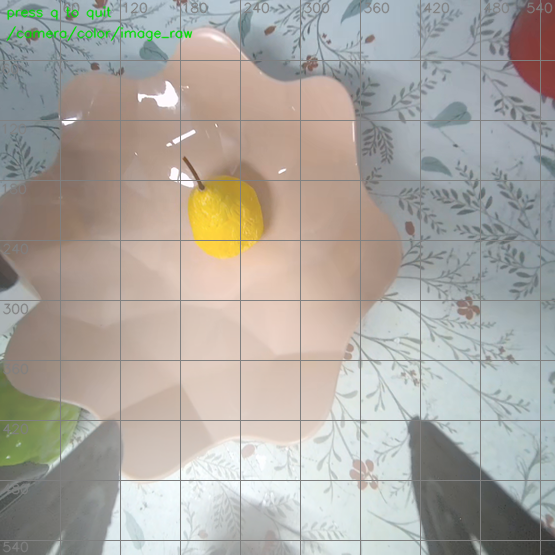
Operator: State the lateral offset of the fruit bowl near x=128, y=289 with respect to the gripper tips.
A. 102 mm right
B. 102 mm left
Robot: B
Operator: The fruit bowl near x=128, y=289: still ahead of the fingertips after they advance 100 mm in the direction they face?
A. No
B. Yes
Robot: B
